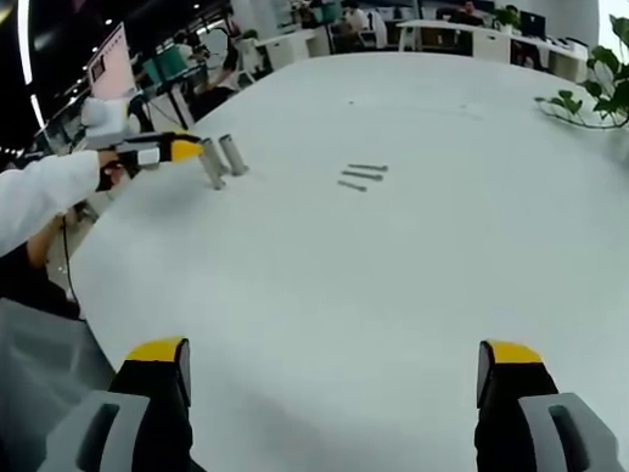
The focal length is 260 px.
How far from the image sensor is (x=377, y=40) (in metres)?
3.12

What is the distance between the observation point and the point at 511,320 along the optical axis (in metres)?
0.15

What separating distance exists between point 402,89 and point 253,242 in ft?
1.52

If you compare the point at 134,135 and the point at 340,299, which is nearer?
the point at 340,299

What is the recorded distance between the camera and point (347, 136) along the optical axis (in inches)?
14.75

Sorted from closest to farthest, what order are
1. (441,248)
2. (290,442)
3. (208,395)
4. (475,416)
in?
(475,416)
(290,442)
(208,395)
(441,248)

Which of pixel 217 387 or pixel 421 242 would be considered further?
pixel 421 242

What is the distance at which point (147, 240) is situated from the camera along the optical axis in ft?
1.09

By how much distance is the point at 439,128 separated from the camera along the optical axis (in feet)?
1.12

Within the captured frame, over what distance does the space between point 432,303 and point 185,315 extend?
0.23m

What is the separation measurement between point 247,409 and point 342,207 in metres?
0.22

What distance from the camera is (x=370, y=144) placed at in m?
0.35

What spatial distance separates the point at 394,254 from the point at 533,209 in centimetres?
17.4

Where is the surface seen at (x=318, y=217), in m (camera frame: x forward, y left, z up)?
(0.275, -0.004, 0.020)

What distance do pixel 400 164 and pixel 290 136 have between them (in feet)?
0.69

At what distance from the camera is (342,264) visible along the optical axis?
0.23 metres

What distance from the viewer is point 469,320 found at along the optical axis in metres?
0.16

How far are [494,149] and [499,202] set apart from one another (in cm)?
11.6

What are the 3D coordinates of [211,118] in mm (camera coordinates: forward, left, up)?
(646, 301, 336)

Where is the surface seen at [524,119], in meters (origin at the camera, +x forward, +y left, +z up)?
(0.320, -0.387, 0.213)

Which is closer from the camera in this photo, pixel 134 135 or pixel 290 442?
pixel 290 442

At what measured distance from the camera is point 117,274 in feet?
0.99

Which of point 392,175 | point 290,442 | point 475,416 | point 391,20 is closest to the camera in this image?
point 475,416
